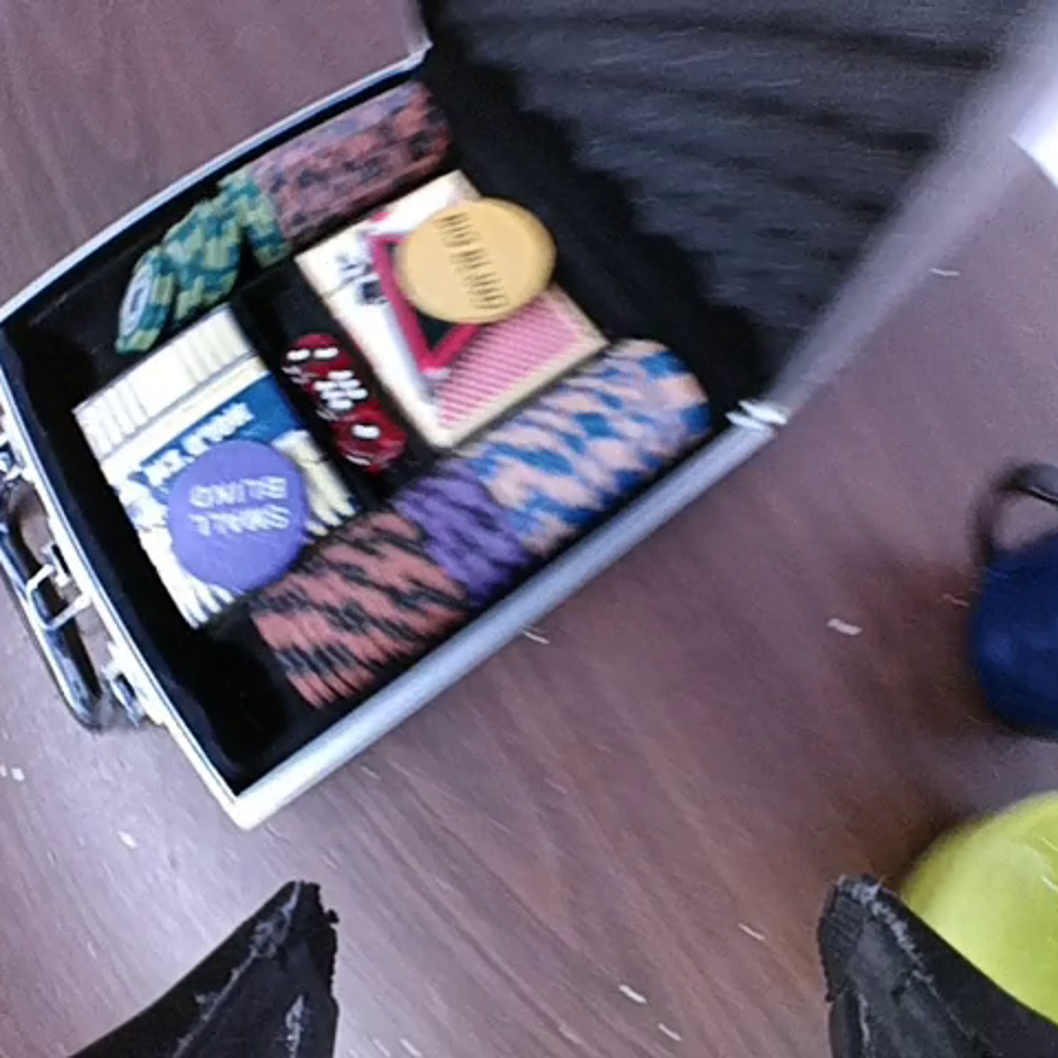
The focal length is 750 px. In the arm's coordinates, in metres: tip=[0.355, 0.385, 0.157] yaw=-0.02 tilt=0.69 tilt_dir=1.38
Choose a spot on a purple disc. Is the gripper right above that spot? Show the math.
Purple disc: at (236, 505)
Spot straight below the gripper: (516, 808)
Error right in the picture: about -0.088 m
Error up in the picture: about 0.091 m
Picture right, in the arm's axes = (cos(yaw), sin(yaw)) = (cos(-0.02), sin(-0.02)) = (1.000, -0.020)
Picture up, in the arm's axes = (-sin(yaw), cos(yaw)) = (0.020, 1.000)
Move = error right * picture right + error up * picture up = -0.088 * (1.000, -0.020) + 0.091 * (0.020, 1.000) = (-0.086, 0.093) m
Target = tip + move = (0.355, 0.385) + (-0.086, 0.093) = (0.269, 0.478) m
Length of the move = sqrt((-0.086)^2 + 0.093^2) = 0.127 m
Lined up (within 0.02 m)? 0.127 >= 0.02, so no
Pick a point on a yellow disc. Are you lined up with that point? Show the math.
Yellow disc: at (477, 263)
Spot straight below the gripper: (516, 808)
Error right in the picture: about -0.016 m
Error up in the picture: about 0.171 m
Picture right, in the arm's axes = (cos(yaw), sin(yaw)) = (cos(-0.02), sin(-0.02)) = (1.000, -0.020)
Picture up, in the arm's axes = (-sin(yaw), cos(yaw)) = (0.020, 1.000)
Move = error right * picture right + error up * picture up = -0.016 * (1.000, -0.020) + 0.171 * (0.020, 1.000) = (-0.013, 0.171) m
Target = tip + move = (0.355, 0.385) + (-0.013, 0.171) = (0.342, 0.556) m
Length of the move = sqrt((-0.013)^2 + 0.171^2) = 0.171 m
Lined up (within 0.02 m)? 0.171 >= 0.02, so no
